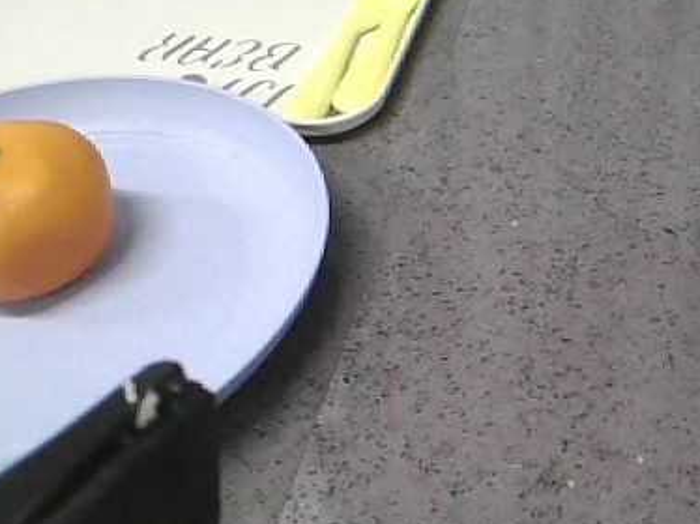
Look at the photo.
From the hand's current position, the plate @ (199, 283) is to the left.
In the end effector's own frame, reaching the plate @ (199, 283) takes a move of 121 mm to the left, 105 mm down and 236 mm forward.
